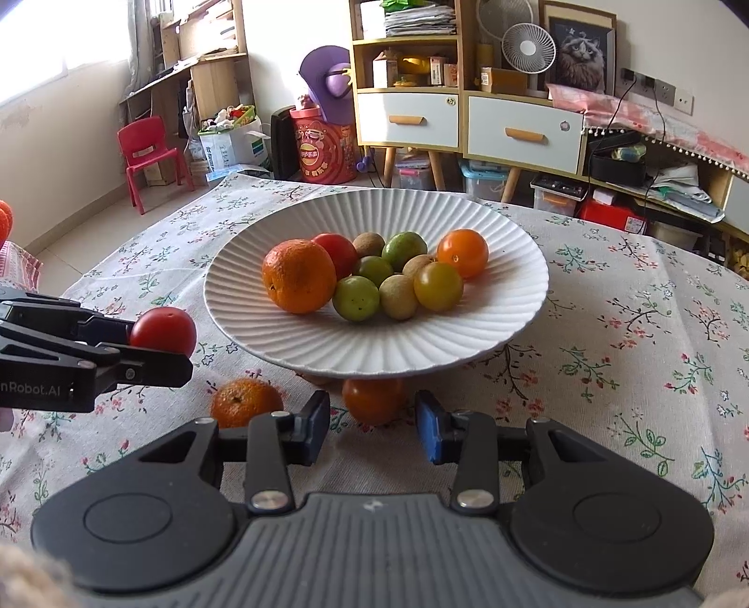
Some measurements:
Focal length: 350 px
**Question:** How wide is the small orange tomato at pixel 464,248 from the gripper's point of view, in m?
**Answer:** It's about 0.031 metres across.

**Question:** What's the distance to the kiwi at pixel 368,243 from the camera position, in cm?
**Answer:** About 23.8 centimetres.

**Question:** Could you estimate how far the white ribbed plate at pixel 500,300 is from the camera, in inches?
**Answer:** It's 7.1 inches away.

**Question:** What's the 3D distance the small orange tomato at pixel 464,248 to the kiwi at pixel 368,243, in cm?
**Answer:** Approximately 7.0 centimetres.

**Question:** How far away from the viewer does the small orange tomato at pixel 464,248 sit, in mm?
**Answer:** About 199 millimetres.

